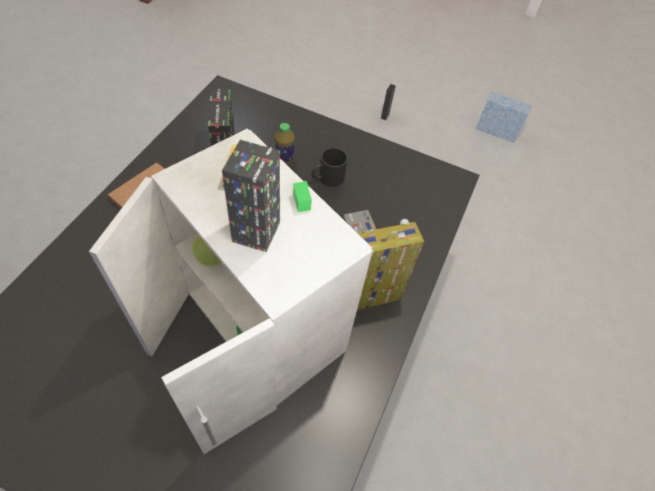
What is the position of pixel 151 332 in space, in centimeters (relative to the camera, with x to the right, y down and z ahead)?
(-42.7, 21.2, 123.4)

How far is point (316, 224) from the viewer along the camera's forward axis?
96.6cm

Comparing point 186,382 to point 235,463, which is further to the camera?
point 235,463

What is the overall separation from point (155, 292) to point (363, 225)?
25.37 inches

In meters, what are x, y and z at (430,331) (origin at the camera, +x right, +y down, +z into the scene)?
(0.421, 0.351, 2.080)

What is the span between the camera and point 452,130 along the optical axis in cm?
277.5

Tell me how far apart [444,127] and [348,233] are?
2023 millimetres

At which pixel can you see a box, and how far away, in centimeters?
(359,221), 154.1 centimeters

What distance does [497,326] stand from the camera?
2.11 metres

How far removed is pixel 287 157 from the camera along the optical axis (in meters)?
1.66

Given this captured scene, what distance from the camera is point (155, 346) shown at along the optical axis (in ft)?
4.20

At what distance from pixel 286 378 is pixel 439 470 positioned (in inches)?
36.99

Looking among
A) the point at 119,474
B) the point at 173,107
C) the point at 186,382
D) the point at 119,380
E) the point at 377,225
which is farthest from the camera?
the point at 173,107

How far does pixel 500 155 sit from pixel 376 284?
1701mm

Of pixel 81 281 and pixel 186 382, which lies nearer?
pixel 186 382

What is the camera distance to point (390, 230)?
120.3 cm

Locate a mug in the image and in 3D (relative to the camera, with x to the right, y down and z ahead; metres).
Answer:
[332,173], at (0.014, -0.227, 1.593)

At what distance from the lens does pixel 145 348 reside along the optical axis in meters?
1.25

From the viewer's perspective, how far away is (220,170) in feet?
3.36

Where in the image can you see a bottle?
[285,143]
